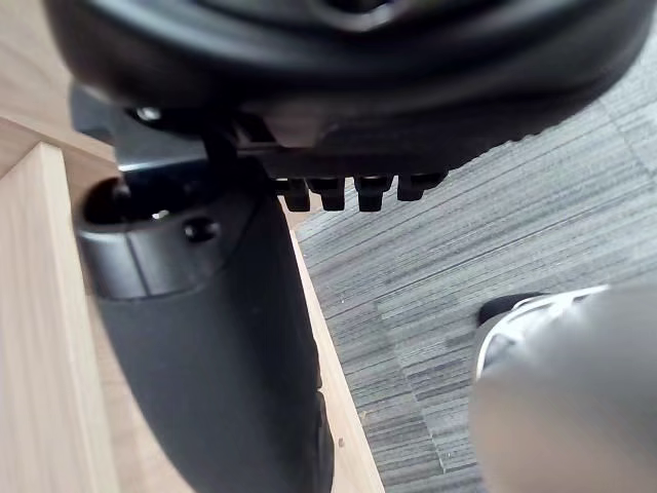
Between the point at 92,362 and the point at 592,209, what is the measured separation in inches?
26.44

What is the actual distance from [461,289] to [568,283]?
16.0 centimetres

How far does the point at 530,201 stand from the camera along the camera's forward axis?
0.533 meters

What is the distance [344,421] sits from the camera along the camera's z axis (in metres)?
0.562

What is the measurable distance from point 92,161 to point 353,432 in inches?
22.17

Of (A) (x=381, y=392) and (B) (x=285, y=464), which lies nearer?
(B) (x=285, y=464)

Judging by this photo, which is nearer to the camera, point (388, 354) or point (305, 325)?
point (305, 325)

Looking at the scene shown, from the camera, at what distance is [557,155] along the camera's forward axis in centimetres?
52.7

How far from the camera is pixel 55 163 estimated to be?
27.0 cm

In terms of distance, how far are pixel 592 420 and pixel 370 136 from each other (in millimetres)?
212

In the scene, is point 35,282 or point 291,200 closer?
point 291,200

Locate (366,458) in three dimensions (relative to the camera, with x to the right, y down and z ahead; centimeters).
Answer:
(5.7, 37.6, 56.1)

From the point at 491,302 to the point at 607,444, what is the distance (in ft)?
1.295

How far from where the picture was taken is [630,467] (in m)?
0.148

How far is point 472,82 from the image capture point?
4.3 cm

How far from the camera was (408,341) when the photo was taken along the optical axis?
577 mm

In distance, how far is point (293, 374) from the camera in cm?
6.9

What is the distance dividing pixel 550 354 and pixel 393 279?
393mm

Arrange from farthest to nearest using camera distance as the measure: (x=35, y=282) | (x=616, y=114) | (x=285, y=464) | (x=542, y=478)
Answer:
(x=616, y=114) → (x=35, y=282) → (x=542, y=478) → (x=285, y=464)

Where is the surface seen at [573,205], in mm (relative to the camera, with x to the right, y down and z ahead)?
(391, -74, 509)

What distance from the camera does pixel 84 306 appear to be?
0.244m

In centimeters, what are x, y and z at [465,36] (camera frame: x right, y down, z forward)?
(1.6, -2.7, 3.9)

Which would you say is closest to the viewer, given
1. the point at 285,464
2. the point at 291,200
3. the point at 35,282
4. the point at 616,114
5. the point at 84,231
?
the point at 84,231
